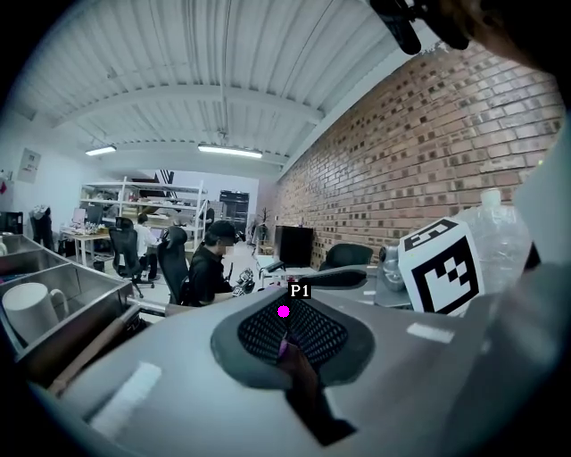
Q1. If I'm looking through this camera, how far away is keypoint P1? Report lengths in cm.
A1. 9.1

